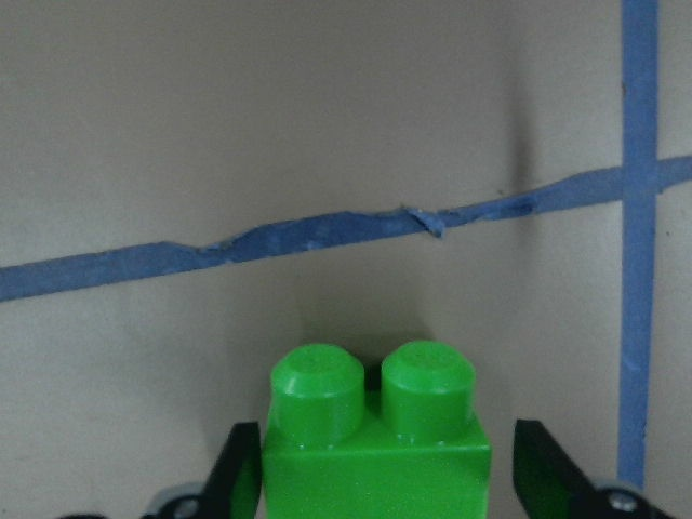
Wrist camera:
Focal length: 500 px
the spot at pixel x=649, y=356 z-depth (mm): 167
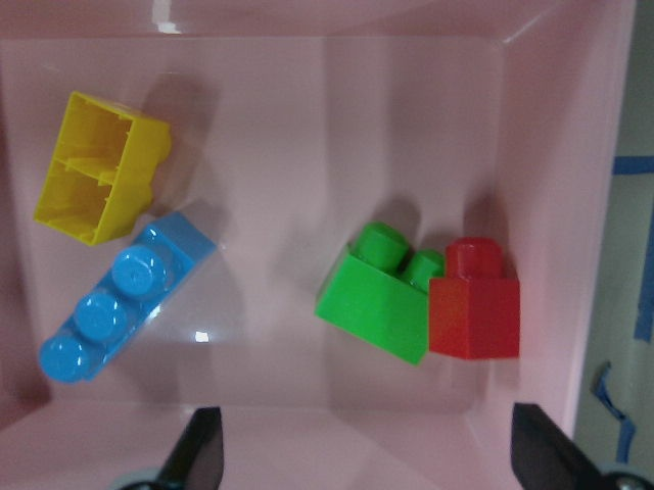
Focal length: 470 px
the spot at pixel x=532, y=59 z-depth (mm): 217
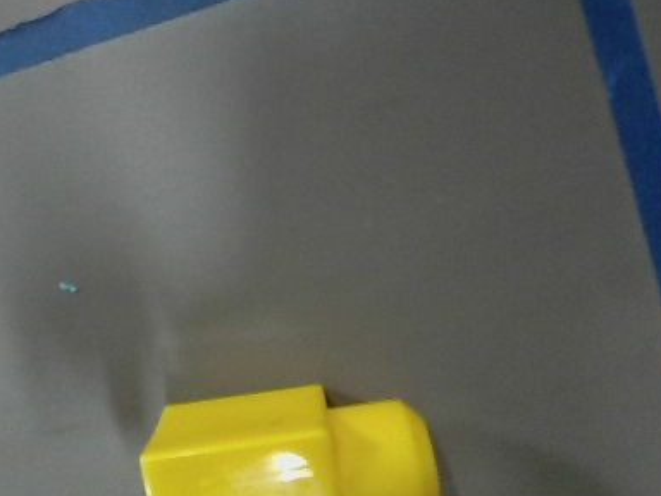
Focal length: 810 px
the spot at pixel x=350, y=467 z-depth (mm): 168
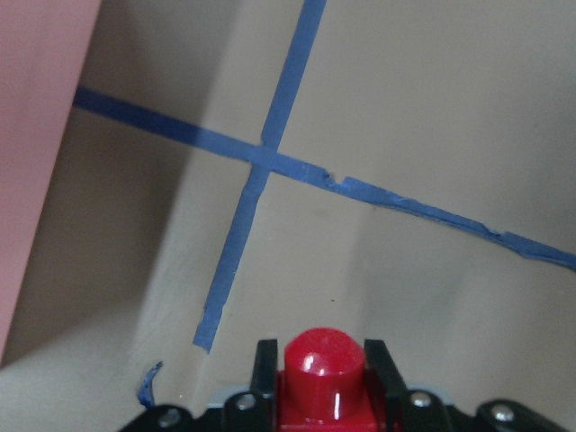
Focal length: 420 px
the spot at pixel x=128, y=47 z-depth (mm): 194
